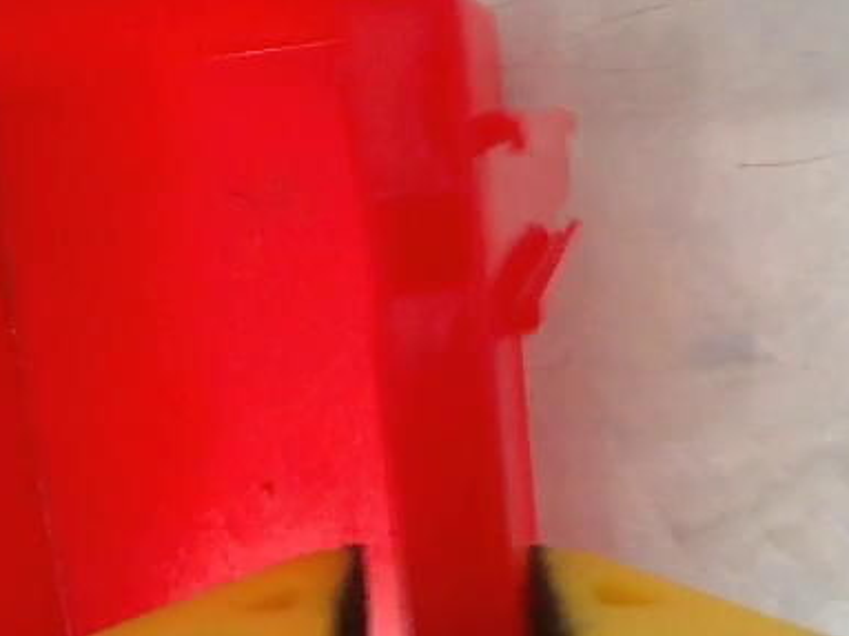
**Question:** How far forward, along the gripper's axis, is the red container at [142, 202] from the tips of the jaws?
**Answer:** 7.7 cm

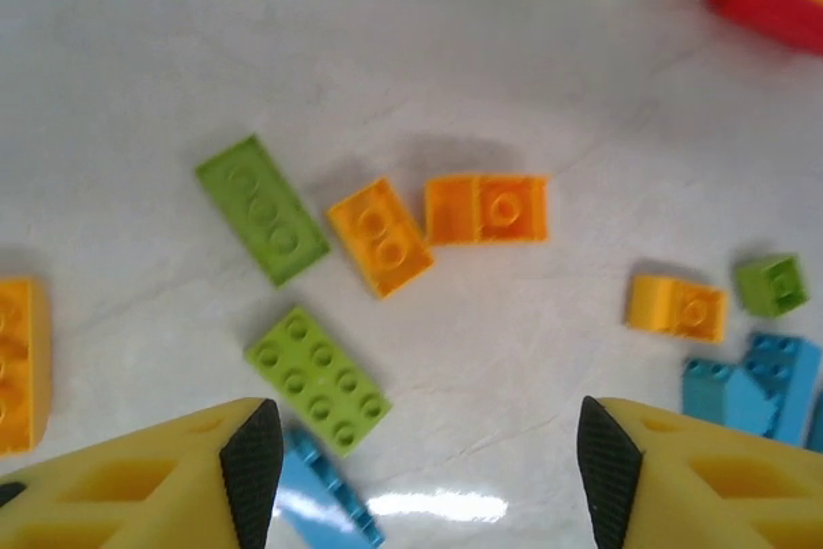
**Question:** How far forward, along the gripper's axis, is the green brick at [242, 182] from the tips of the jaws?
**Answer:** 15.0 cm

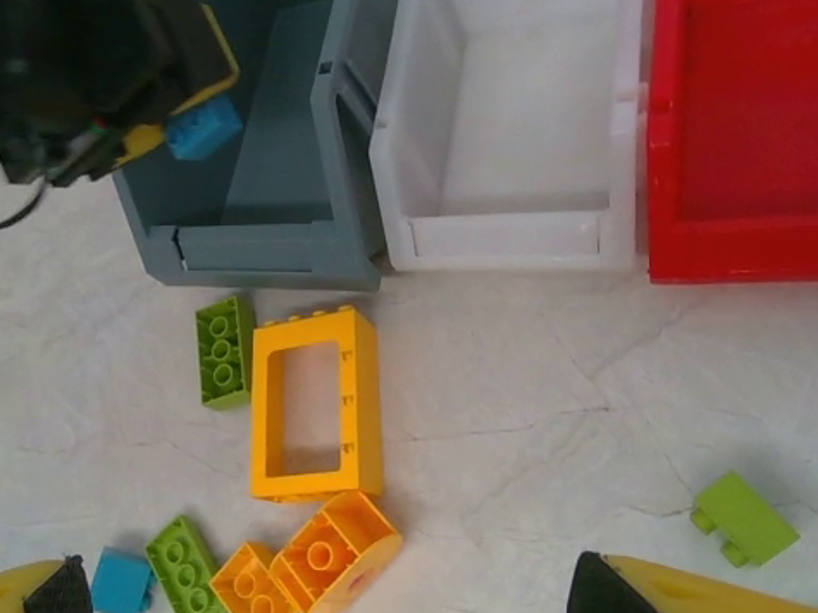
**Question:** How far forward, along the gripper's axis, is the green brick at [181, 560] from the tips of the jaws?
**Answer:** 22.2 cm

